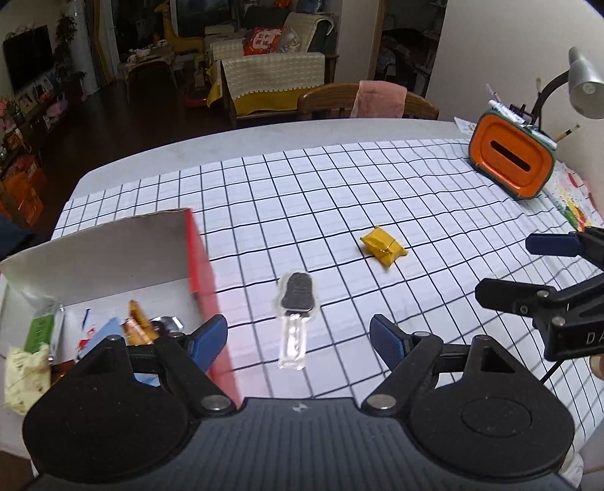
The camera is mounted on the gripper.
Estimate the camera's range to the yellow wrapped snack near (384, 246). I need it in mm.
339 mm.
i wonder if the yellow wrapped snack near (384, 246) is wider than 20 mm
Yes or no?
Yes
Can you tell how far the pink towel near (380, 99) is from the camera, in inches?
Close to 28 in.
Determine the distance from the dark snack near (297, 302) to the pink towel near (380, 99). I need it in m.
approx 0.69 m
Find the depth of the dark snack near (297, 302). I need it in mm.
It's 303 mm away.
